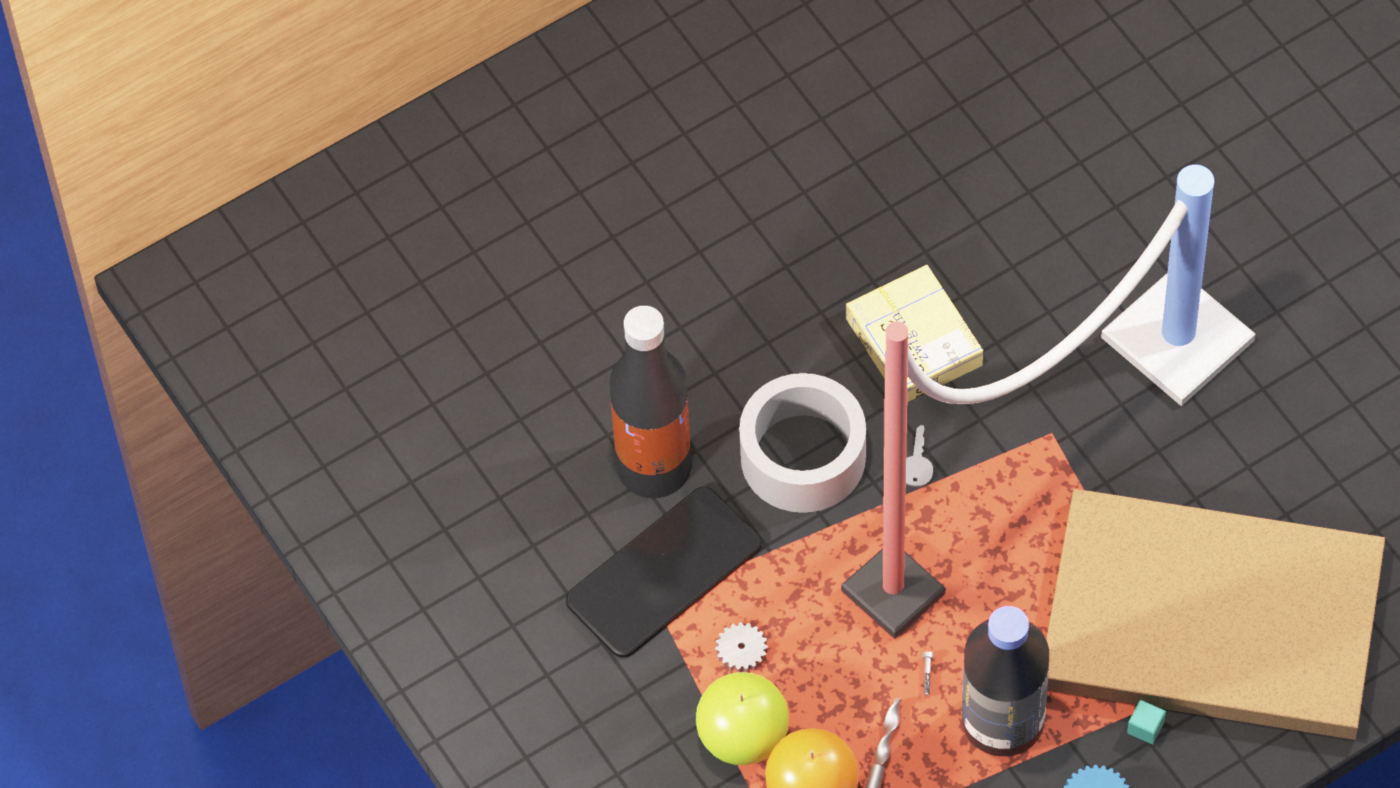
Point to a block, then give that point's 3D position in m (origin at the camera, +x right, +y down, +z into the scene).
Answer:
[1146, 722], at (0.345, 0.254, 3.970)

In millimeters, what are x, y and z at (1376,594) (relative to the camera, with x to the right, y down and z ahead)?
(529, 157, 4017)

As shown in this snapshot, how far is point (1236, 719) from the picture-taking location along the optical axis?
3990 millimetres

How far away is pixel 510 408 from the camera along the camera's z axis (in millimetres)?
4143

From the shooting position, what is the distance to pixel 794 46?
4303 millimetres

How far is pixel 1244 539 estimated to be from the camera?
4.043 m

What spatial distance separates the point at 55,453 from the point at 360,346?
1021 millimetres

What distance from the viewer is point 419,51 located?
4.235m

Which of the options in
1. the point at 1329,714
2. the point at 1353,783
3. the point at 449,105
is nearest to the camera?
the point at 1329,714

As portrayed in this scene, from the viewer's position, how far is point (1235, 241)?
420.0cm

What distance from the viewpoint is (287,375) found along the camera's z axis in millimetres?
4164

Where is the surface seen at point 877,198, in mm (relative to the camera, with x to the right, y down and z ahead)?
(146, -161, 4229)

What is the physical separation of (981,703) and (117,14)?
846 mm

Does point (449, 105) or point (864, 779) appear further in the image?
point (449, 105)

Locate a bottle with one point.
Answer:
(650,410)

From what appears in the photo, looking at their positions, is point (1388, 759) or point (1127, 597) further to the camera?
point (1388, 759)

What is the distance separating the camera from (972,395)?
3.877 metres

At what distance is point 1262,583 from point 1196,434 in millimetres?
154

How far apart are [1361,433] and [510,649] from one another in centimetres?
70.3
